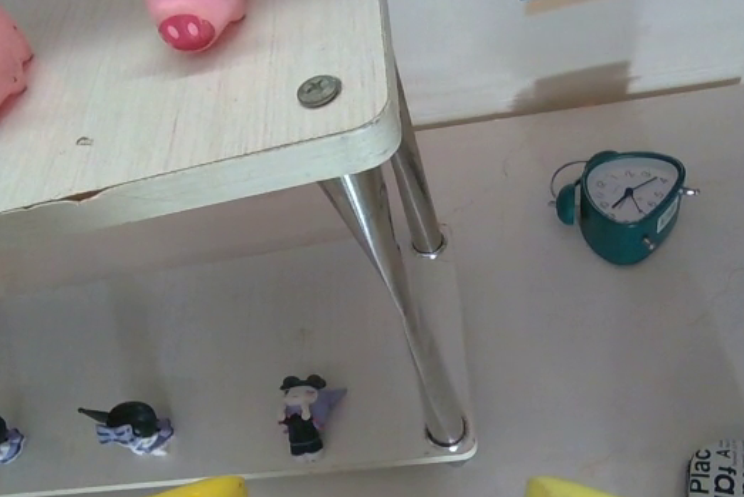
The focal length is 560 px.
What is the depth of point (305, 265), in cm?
49.1
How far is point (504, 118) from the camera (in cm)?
60.8
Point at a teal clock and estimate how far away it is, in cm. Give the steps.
Position in the image: (632, 191)
Endpoints: (587, 242), (667, 155)
Span in pixels = √((667 − 587)² + (242 − 155)²) = 118 px
True span ≈ 9.6 cm
Depth = focal length × true span ÷ span in pixels = 560 × 9.6 ÷ 118 = 45.6 cm
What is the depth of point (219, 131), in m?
0.159
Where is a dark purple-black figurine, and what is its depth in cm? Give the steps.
Position in the image: (310, 403)
Endpoints: (290, 448), (318, 377)
Span in pixels = √((318 − 290)² + (448 − 377)²) = 76 px
True span ≈ 5.4 cm
Depth = focal length × true span ÷ span in pixels = 560 × 5.4 ÷ 76 = 39.8 cm
